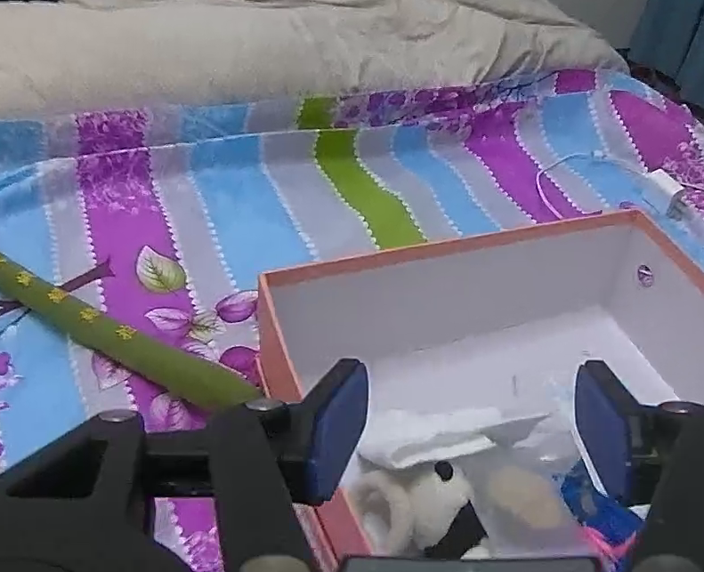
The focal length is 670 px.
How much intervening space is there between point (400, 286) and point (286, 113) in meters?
0.325

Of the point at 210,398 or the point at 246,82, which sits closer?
the point at 210,398

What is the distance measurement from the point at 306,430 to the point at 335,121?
2.275ft

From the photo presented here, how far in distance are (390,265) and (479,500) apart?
0.607 feet

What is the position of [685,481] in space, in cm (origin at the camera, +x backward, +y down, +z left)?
(-7.4, 2.6, -4.0)

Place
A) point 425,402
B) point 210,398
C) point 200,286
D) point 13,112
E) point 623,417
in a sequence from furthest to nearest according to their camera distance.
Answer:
point 13,112 > point 200,286 > point 425,402 > point 210,398 > point 623,417

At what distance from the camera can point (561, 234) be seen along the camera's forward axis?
0.539 m

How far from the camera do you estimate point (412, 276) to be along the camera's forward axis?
509mm

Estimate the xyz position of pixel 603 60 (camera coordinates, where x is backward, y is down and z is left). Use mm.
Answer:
(-1020, -380, -417)

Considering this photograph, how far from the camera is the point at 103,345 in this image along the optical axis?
52.0cm

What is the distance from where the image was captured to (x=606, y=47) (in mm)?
1048

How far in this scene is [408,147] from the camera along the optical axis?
781 millimetres

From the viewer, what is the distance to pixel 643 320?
22.31 inches

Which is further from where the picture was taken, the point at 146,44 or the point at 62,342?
the point at 146,44

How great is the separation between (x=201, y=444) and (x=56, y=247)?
57.2cm

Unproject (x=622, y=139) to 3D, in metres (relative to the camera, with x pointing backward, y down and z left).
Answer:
(-0.823, -0.195, -0.358)

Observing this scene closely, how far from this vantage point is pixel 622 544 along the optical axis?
38.7cm

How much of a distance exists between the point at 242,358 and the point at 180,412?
0.072 m

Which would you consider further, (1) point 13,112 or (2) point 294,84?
(2) point 294,84

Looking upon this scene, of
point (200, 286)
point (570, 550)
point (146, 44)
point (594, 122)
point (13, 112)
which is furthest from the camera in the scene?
point (594, 122)

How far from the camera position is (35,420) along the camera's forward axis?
47.7 cm

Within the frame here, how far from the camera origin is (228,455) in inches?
3.53

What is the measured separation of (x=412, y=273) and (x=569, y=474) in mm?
189
